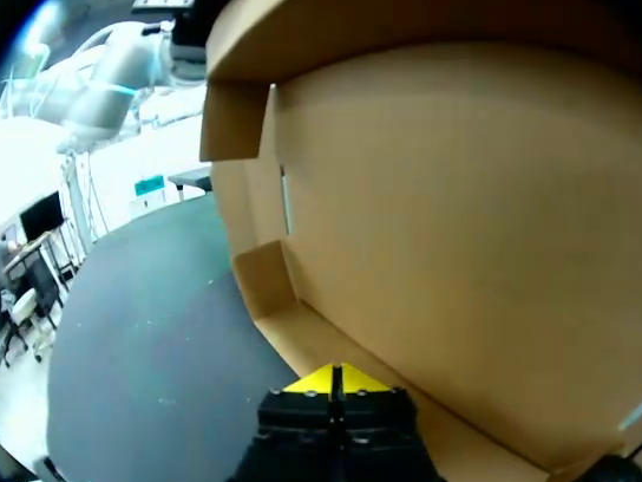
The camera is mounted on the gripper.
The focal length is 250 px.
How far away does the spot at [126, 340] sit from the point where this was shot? Depth: 12.8 cm.
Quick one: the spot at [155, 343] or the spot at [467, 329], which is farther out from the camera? The spot at [155, 343] is the farther one.
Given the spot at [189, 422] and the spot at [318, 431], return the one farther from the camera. The spot at [189, 422], by depth.
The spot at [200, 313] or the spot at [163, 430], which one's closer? The spot at [163, 430] is nearer the lens.
